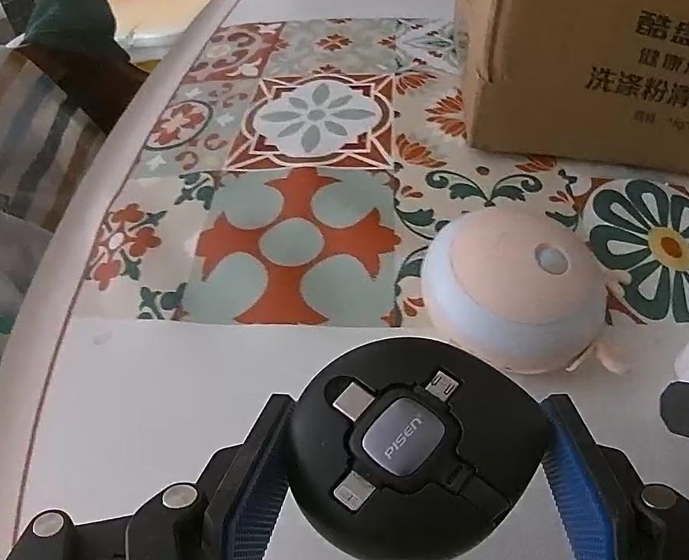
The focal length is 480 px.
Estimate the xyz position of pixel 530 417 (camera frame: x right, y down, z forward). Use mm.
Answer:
(39, 29, 93)

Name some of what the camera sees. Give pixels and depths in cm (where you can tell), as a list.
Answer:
- peach dome toy [513, 297]: 15.0 cm
- white bench [150, 454]: 16.0 cm
- black round cable hub [411, 474]
- cardboard box [643, 39]: 16.3 cm

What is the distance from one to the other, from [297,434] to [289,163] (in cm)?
17.6

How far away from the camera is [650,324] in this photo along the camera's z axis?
0.569 feet

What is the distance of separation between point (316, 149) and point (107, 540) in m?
0.216

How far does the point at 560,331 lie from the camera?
0.147 m

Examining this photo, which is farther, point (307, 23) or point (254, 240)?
point (307, 23)

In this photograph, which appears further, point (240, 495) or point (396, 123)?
point (396, 123)

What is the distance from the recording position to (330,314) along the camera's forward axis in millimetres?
190

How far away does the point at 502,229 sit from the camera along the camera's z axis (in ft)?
0.544

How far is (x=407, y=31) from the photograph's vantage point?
0.336 meters

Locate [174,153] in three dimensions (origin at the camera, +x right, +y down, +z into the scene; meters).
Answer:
(-0.100, -0.072, 0.261)

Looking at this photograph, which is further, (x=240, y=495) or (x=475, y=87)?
(x=475, y=87)

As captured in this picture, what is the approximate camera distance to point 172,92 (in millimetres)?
304

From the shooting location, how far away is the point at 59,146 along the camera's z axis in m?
0.327

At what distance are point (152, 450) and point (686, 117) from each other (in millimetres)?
284

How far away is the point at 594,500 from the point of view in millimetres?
69
